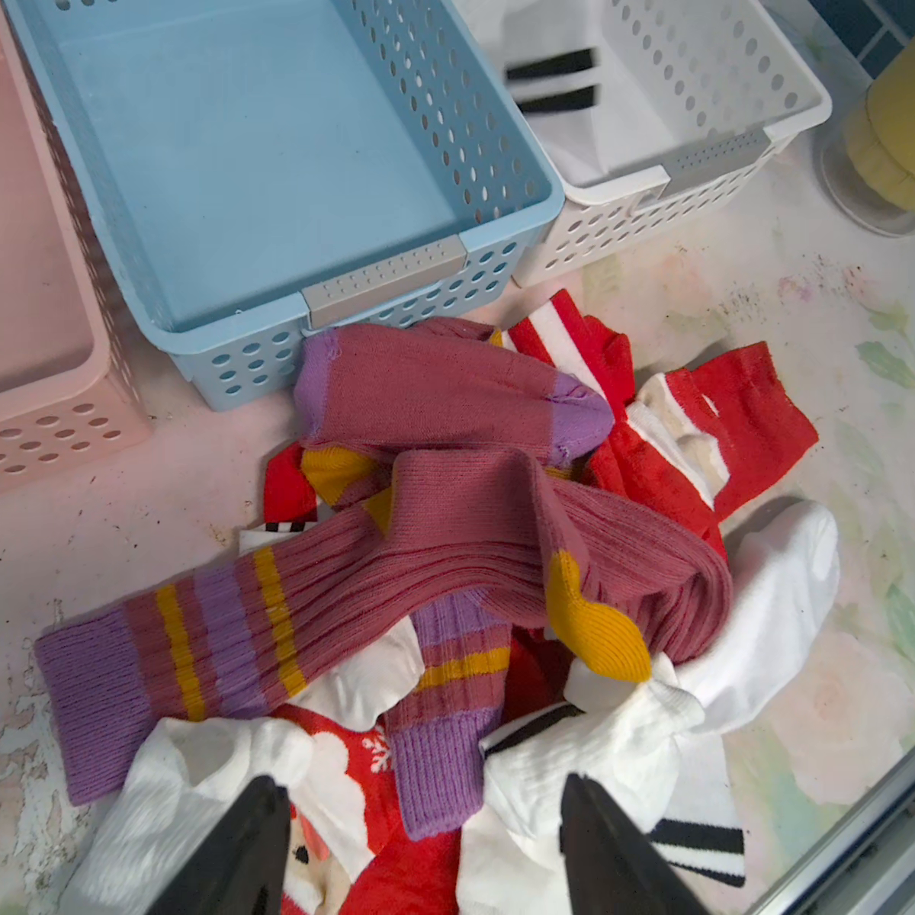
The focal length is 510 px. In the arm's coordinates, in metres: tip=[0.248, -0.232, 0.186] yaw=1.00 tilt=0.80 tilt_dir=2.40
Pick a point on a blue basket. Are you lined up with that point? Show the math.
Blue basket: at (318, 179)
Spot straight below the gripper: (373, 716)
Offset right in the picture ≈ -0.043 m
Offset up in the picture ≈ 0.299 m
Picture right, in the arm's axes = (cos(yaw), sin(yaw)) = (cos(1.00), sin(1.00)) = (0.540, 0.841)
Picture up, in the arm's axes = (-sin(yaw), cos(yaw)) = (-0.841, 0.540)
Move = offset right × picture right + offset up × picture up = -0.043 × (0.540, 0.841) + 0.299 × (-0.841, 0.540) = (-0.275, 0.125) m
New position = tip + move = (0.248, -0.232) + (-0.275, 0.125) = (-0.027, -0.107) m
Distance to move = √((-0.275)² + 0.125²) = 0.302 m
Lined up (within 0.02 m)? 0.302 ≥ 0.02, so no
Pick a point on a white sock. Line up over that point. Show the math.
White sock: at (786, 560)
Spot straight below the gripper: (373, 716)
Offset right in the picture ≈ 0.228 m
Offset up in the picture ≈ 0.070 m
Picture right, in the arm's axes = (cos(yaw), sin(yaw)) = (cos(1.00), sin(1.00)) = (0.540, 0.841)
Picture up, in the arm's axes = (-sin(yaw), cos(yaw)) = (-0.841, 0.540)
Move = offset right × picture right + offset up × picture up = 0.228 × (0.540, 0.841) + 0.070 × (-0.841, 0.540) = (0.064, 0.230) m
New position = tip + move = (0.248, -0.232) + (0.064, 0.230) = (0.312, -0.002) m
Distance to move = √(0.064² + 0.230²) = 0.239 m
Lined up to begin with (within 0.02 m)? 0.239 ≥ 0.02, so no
